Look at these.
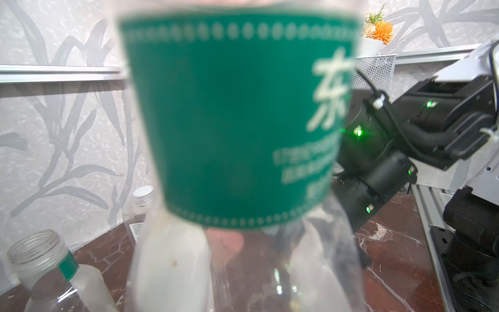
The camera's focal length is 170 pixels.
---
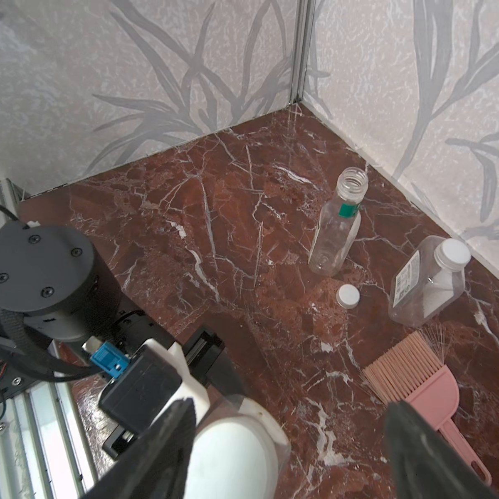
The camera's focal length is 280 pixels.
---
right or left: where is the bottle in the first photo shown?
Left.

